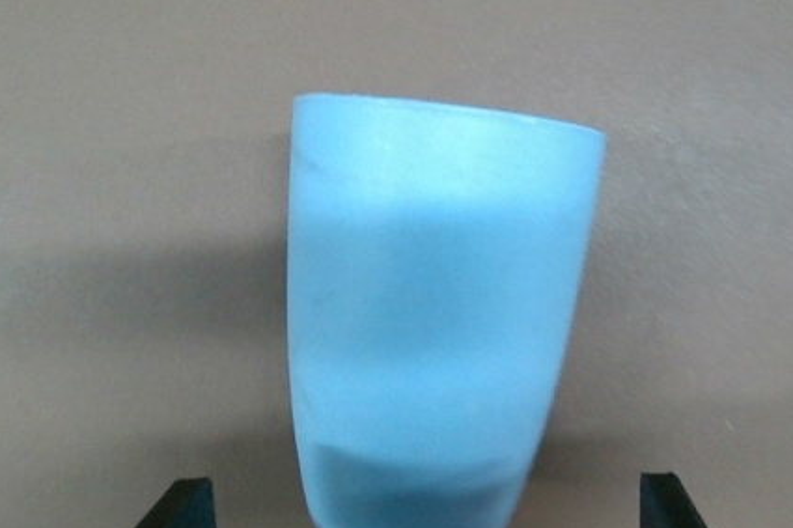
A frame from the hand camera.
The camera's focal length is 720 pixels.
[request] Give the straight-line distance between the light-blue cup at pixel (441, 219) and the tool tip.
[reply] 6.3 centimeters
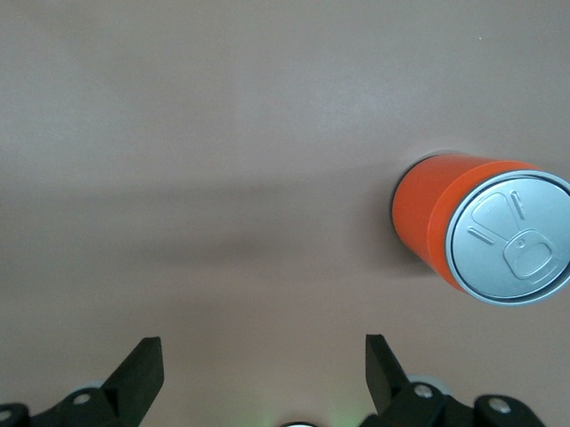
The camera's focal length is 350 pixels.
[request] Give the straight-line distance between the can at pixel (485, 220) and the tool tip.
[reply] 33.6 centimeters
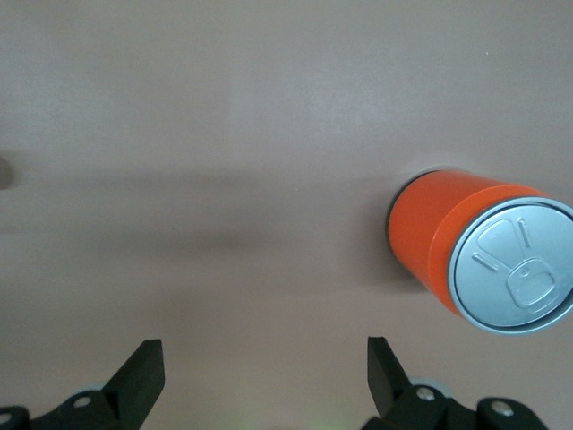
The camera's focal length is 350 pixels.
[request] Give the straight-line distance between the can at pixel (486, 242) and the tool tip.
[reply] 31.6 centimeters
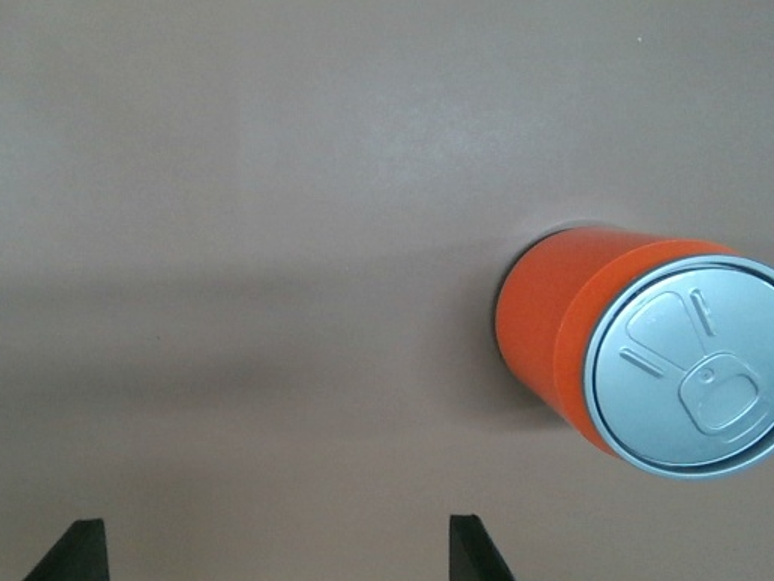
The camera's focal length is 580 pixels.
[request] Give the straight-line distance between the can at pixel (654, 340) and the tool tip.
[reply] 34.7 centimeters
